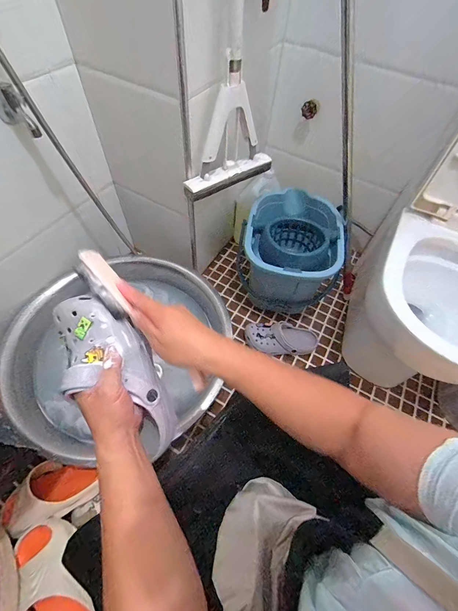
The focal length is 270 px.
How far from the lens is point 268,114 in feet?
3.21

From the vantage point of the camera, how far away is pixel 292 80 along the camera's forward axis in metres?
0.85

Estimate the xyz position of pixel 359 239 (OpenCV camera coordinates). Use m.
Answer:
(0.558, -0.283, 1.161)

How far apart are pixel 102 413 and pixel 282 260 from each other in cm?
72.1

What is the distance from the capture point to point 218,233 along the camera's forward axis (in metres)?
1.08

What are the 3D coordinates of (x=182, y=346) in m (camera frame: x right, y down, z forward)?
(-0.053, 0.047, 0.310)

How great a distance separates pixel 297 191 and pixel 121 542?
1026mm

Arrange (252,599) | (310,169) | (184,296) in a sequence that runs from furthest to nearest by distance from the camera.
1. (310,169)
2. (184,296)
3. (252,599)

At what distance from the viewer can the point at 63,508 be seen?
0.60 m

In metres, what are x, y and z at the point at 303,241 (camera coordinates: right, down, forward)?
(0.237, -0.204, 0.857)

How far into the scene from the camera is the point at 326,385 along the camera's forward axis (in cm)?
34.0

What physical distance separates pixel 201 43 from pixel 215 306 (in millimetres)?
614

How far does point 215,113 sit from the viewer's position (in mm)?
609

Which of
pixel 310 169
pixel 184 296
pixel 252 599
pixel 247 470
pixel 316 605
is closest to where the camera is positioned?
pixel 316 605

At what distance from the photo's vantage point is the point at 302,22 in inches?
28.86

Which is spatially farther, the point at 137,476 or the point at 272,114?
the point at 272,114

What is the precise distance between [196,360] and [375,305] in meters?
0.51

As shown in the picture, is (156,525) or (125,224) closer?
(156,525)

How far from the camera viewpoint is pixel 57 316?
351 mm

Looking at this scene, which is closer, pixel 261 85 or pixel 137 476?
pixel 137 476

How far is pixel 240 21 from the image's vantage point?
0.50 meters

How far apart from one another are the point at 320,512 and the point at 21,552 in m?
0.61

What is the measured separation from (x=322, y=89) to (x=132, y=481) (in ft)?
3.47
